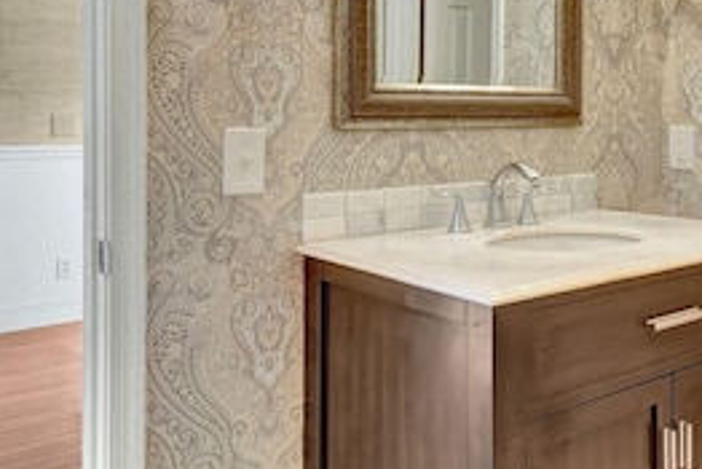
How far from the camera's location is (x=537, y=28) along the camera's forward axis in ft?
7.24

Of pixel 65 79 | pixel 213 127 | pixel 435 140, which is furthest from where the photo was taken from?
pixel 65 79

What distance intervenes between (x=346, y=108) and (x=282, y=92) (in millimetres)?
147

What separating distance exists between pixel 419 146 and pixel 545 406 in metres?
0.77

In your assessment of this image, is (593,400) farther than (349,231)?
No

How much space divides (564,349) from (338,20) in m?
0.84

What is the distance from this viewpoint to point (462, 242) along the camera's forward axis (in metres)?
1.83

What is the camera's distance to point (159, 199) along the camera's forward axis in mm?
1678

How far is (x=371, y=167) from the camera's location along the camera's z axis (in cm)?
194

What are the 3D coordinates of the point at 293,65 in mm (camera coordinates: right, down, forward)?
(-108, -338, 1822)

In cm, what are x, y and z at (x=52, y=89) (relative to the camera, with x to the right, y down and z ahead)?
(-165, -82, 532)

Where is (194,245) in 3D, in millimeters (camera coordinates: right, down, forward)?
(-281, 18, 1722)

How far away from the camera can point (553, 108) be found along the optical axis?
2.23 metres

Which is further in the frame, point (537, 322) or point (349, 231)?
point (349, 231)

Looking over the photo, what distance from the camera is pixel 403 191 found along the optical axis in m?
1.99

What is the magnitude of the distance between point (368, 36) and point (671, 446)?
102 cm

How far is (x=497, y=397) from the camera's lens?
137cm

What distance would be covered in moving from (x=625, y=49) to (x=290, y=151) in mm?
1096

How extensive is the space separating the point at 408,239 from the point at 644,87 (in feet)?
3.34

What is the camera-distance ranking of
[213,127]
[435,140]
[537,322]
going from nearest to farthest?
[537,322]
[213,127]
[435,140]

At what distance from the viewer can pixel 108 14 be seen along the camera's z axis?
160cm

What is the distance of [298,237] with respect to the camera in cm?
184

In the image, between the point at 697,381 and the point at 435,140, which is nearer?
the point at 697,381
